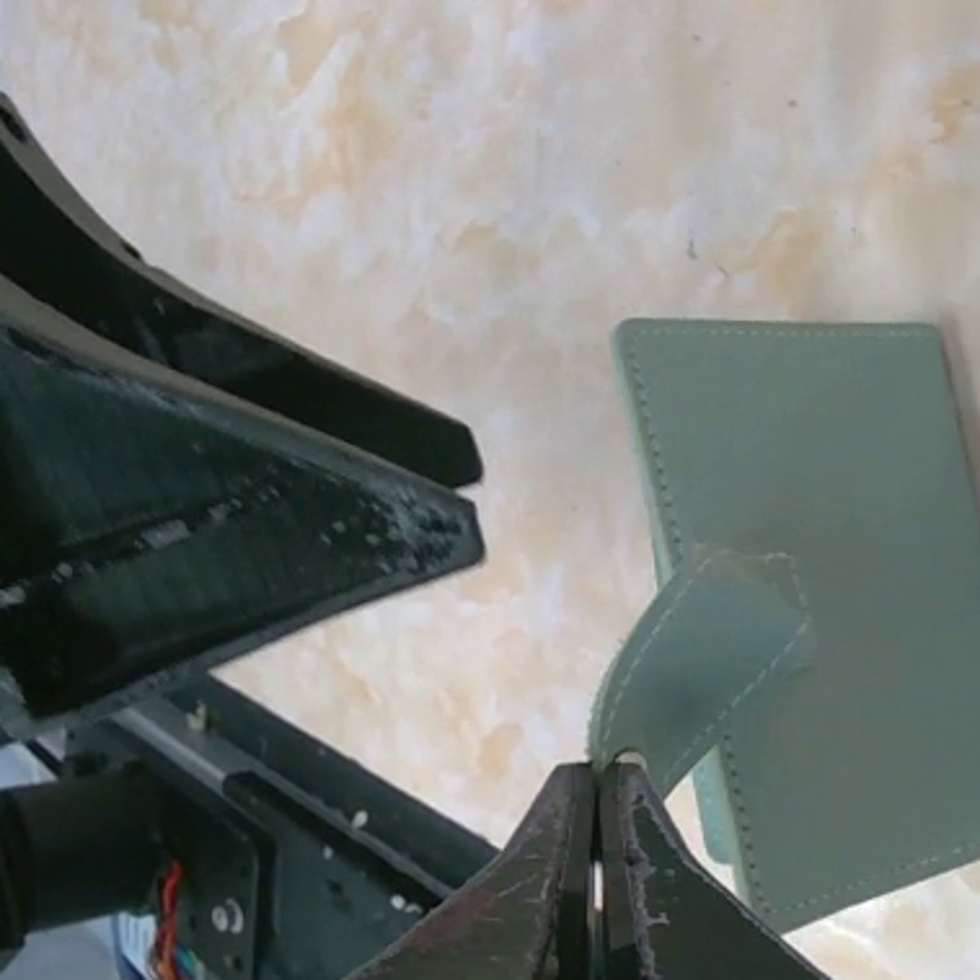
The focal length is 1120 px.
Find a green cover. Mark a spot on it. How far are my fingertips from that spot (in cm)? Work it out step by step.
Where the fingertips would meet: pixel (602, 783), depth ≈ 14.9 cm
Green cover: pixel (854, 699), depth ≈ 19.7 cm
Forward = object depth - fingertip depth = 19.7 - 14.9 = 4.8 cm
Right of the fingertips ≈ 4.3 cm
Down from the fingertips ≈ -0.8 cm
Straight-line distance = √(forward² + right² + down²) = √(4.8² + 4.3² + (-0.8)²) = 6.5 cm
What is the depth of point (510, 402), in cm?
32.4
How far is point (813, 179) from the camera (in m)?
0.249
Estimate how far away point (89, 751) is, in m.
0.544
